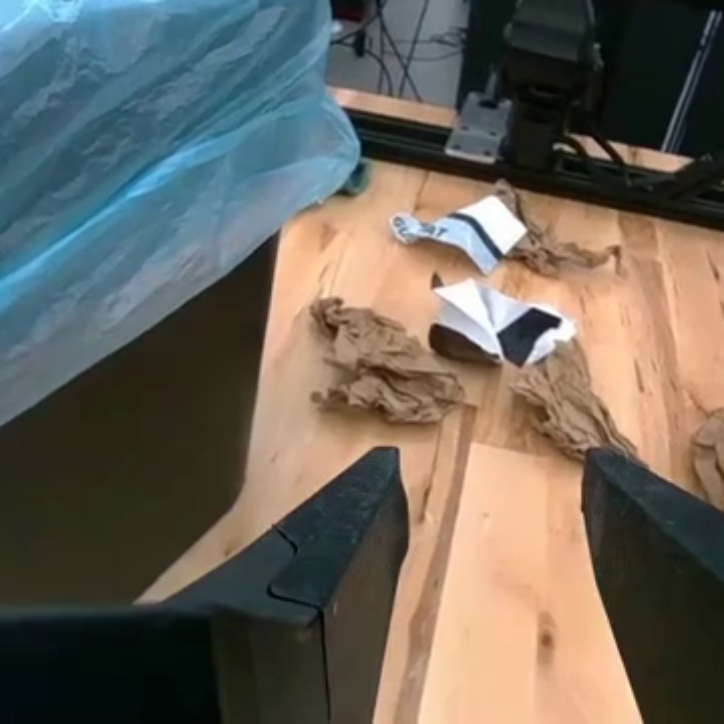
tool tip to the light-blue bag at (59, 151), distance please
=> The light-blue bag at (59, 151) is located 11.4 cm from the end effector's fingertips.
